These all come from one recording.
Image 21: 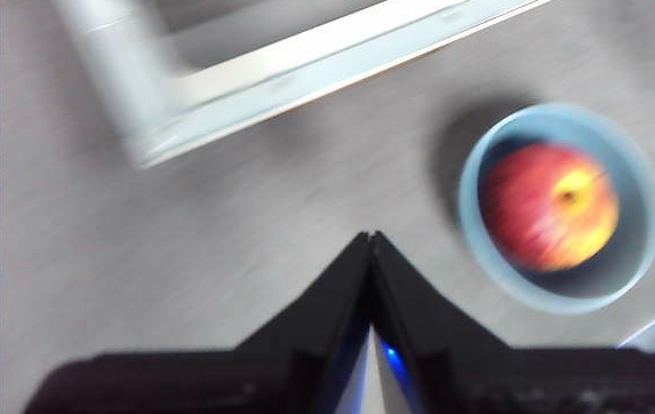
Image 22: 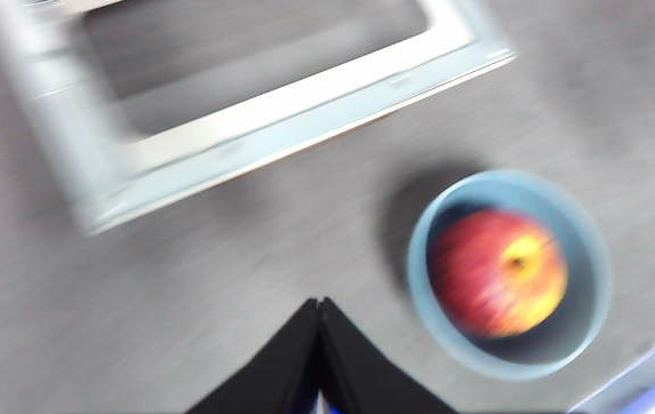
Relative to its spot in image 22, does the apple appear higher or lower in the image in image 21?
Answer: higher
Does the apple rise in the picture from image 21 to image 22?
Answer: no
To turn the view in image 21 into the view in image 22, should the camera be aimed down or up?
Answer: up
